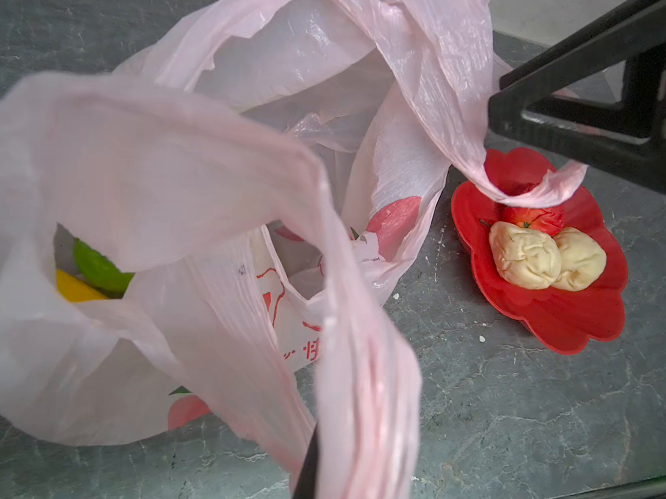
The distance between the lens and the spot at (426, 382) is 34 cm.
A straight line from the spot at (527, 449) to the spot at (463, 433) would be 8 cm long.
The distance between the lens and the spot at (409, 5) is 16 cm.
